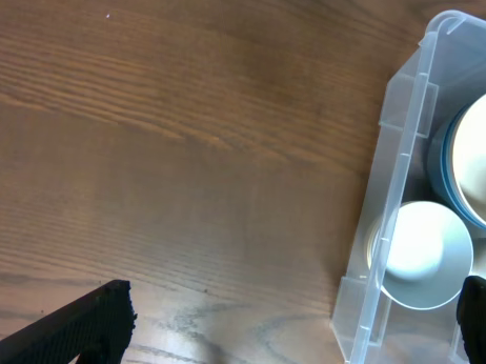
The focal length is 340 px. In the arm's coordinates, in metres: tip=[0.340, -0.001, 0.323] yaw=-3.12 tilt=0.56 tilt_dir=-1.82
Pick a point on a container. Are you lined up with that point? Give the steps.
Container: pixel (473, 57)
Going straight down, the gripper lands at: (241, 223)
Offset right in the image ≈ 0.256 m
Offset up in the image ≈ 0.195 m
Image right, in the arm's axes = (cos(yaw), sin(yaw)) = (cos(-3.12), sin(-3.12)) = (-1.000, -0.022)
Image up, in the arm's axes = (-sin(yaw), cos(yaw)) = (0.022, -1.000)
Move = offset right × image right + offset up × image up = 0.256 × (-1.000, -0.022) + 0.195 × (0.022, -1.000) = (-0.252, -0.201) m
Target = tip + move = (0.340, -0.001) + (-0.252, -0.201) = (0.088, -0.202) m
Length of the move = √((-0.252)² + (-0.201)²) = 0.322 m
Lined up (within 0.02 m)? 0.322 ≥ 0.02, so no
